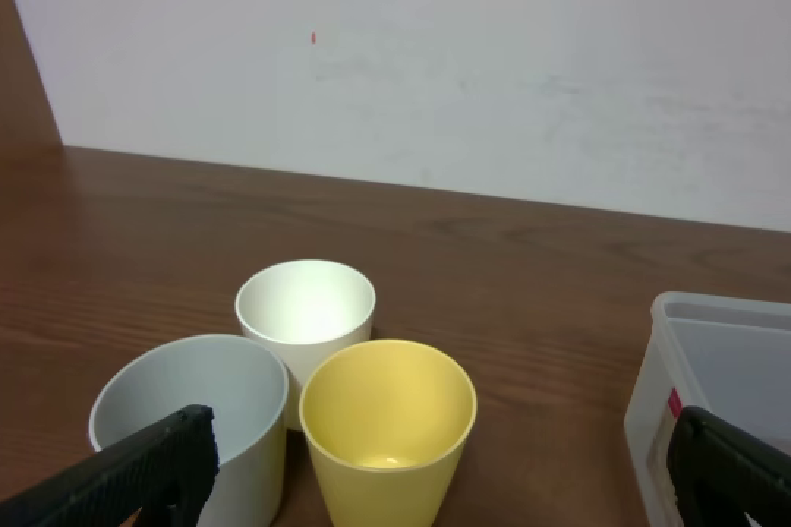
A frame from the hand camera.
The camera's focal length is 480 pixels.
[request] The container at (787, 366): left or right of the hand?
[reply] right
[request] What is the Euclidean distance from the gripper fingertips to the yellow cup at (390, 394)?
[reply] 162 mm
[request] How far ahead of the fingertips is the container at (787, 366), measured along the gripper's pointing direction?
[reply] 168 mm
